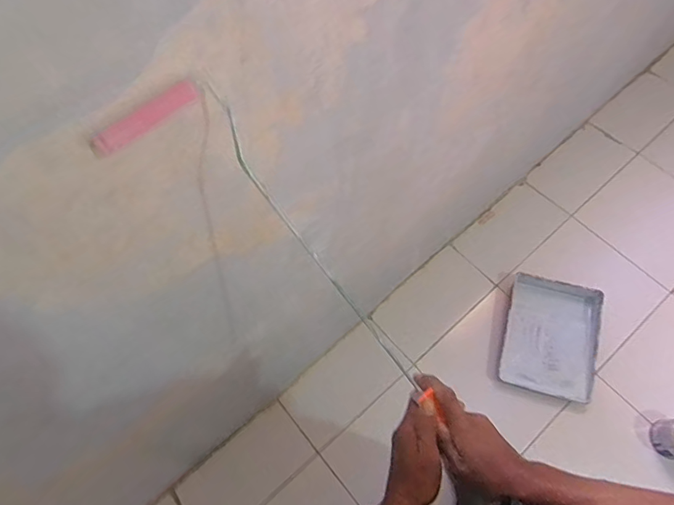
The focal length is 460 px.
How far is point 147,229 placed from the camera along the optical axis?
593 millimetres

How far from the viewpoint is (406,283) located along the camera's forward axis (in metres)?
1.536

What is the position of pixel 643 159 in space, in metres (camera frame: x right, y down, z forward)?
(1.152, -0.349, 1.698)

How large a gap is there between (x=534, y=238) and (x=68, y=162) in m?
1.565

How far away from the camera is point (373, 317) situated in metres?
1.500

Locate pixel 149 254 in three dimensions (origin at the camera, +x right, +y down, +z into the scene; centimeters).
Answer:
(-25.3, 0.3, 63.2)

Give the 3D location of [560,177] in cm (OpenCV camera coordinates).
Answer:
(84.7, -28.4, 172.3)

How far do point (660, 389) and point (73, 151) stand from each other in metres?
1.771

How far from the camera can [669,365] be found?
149.6 centimetres

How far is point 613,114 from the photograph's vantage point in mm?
1763

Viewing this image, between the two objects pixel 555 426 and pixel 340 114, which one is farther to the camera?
pixel 555 426

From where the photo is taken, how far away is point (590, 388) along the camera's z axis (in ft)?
4.431

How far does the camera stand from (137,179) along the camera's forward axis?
1.692 ft

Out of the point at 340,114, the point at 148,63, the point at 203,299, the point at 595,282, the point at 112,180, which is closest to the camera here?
the point at 148,63

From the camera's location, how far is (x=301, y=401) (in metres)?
1.446

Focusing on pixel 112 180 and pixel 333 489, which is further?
pixel 333 489

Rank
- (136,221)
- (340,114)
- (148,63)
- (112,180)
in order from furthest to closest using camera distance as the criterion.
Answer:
(340,114)
(136,221)
(112,180)
(148,63)

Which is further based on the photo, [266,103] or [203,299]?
[203,299]

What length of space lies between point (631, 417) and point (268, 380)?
42.74 inches

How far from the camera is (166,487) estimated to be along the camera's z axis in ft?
4.427

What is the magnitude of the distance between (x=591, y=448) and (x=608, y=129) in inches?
46.29

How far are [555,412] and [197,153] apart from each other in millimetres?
1284

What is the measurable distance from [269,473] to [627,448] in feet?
3.449
